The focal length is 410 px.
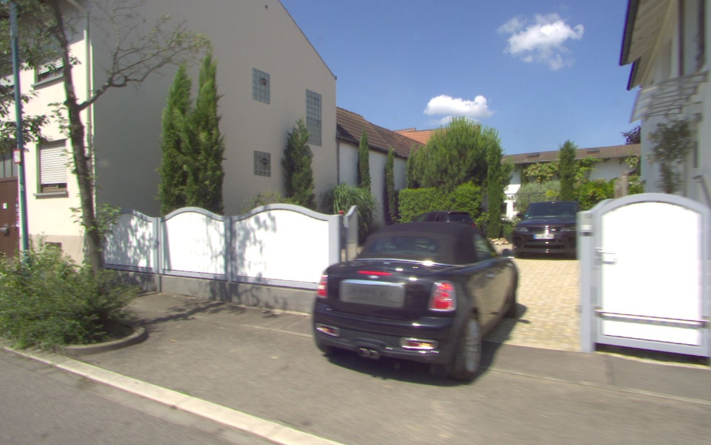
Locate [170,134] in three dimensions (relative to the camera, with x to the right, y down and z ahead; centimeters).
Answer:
(-435, -199, 965)

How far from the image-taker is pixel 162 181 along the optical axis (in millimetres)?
10742

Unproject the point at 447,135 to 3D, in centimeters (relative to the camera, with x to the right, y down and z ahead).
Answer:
(480, -431, 2120)

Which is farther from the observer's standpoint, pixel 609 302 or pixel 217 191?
pixel 217 191

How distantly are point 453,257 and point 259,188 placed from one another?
34.4 ft

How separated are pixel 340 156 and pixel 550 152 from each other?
20.7m

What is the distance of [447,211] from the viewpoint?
1687 centimetres

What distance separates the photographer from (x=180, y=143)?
32.3 ft

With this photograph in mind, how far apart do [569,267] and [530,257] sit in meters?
2.65

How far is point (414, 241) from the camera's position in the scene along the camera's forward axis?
15.0 ft

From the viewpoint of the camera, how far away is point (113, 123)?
9.75 metres

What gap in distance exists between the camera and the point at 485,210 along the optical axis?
1932 cm

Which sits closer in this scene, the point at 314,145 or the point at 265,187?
the point at 265,187

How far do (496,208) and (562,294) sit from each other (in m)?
11.8

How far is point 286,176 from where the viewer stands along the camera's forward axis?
14576 millimetres

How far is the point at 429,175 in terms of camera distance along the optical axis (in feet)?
65.7

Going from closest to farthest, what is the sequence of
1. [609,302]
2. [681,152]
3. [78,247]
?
[609,302] < [681,152] < [78,247]

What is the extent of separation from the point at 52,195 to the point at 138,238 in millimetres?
3740

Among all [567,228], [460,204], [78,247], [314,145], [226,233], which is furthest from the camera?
[460,204]

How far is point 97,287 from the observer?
5252mm

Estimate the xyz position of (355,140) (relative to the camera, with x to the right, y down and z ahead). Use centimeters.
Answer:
(2, -350, 1826)

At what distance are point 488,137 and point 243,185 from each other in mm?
12621

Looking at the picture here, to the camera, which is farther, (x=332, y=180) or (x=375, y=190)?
(x=375, y=190)
